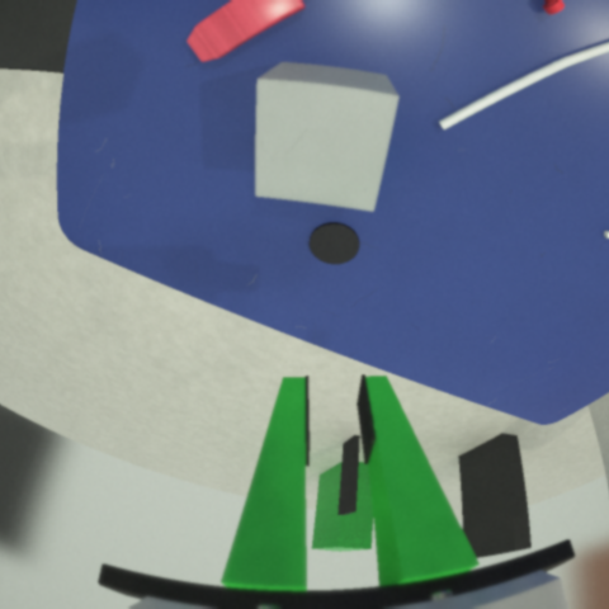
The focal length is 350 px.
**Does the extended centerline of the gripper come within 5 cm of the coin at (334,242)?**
yep

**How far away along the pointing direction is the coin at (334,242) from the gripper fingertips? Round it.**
6 cm in the pointing direction.

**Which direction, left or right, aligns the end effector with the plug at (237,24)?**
Confirmed: left.

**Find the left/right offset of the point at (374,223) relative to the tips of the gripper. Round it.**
Something like 2 cm right.

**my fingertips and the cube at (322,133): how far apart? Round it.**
Around 8 cm to the cube at (322,133).

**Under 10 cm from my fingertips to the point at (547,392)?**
nope

